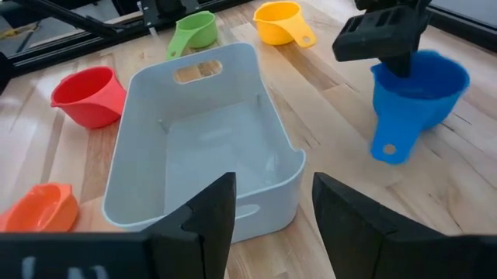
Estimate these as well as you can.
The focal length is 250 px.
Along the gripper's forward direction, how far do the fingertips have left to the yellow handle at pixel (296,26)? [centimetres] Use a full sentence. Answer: Projected onto the approach axis, the distance from the fingertips to the yellow handle at pixel (296,26) comes to 31.7 cm.
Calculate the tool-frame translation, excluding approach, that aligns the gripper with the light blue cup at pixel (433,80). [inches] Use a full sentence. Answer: To line the gripper up with the light blue cup at pixel (433,80) in its own frame, it should move 7.1 in right and 0.9 in up.
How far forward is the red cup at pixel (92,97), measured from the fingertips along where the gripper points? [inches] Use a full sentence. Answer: The red cup at pixel (92,97) lies ahead of the gripper tips, along the gripper axis, by 8.7 in.
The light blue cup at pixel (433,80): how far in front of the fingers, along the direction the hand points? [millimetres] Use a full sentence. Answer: Ignoring sideways offset, the light blue cup at pixel (433,80) is ahead of the fingertips along the gripper's pointing direction by 176 mm.
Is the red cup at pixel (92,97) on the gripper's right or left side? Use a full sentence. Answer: To reach the red cup at pixel (92,97), the hand has to go left.
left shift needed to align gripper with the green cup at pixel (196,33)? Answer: Yep.
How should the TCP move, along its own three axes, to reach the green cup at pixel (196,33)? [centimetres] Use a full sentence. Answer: The hand-frame displacement from the fingertips to the green cup at pixel (196,33) is 11.1 cm left, 8.0 cm up and 37.3 cm forward.
